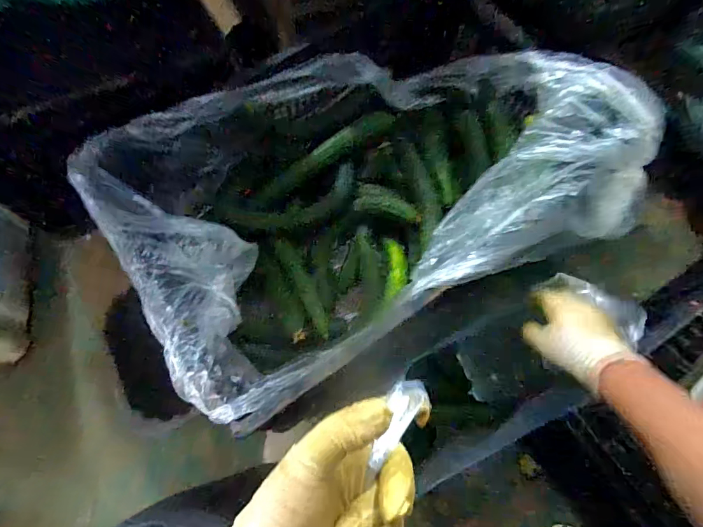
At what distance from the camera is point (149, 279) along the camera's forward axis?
0.460m

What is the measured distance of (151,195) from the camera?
55.2 centimetres

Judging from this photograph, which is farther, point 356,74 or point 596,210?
point 356,74

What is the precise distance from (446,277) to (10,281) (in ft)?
2.526

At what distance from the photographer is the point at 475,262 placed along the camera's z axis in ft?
1.508

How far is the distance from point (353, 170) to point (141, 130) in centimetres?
31.0

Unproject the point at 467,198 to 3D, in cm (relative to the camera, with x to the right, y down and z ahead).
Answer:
(15.0, -8.5, 54.2)

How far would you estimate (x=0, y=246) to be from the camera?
2.327ft

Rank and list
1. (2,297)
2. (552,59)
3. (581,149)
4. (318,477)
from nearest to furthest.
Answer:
(318,477), (581,149), (552,59), (2,297)

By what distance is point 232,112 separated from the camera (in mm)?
605

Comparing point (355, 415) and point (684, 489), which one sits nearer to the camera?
point (355, 415)

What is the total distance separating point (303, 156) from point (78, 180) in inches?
12.29

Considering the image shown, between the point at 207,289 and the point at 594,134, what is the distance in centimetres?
49.6

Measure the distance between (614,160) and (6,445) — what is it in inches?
42.26

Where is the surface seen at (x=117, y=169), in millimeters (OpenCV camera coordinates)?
(-290, -116, 517)

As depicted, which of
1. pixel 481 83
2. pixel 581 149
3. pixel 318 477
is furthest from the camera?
pixel 481 83

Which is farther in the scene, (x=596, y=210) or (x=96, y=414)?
(x=96, y=414)

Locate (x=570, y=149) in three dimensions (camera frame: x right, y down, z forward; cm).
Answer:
(26.1, -13.6, 49.7)

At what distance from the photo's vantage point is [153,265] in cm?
47.3

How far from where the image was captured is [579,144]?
49.4 centimetres

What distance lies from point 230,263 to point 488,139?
428 mm

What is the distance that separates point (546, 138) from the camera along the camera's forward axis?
1.659 ft

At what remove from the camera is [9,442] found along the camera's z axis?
761 mm
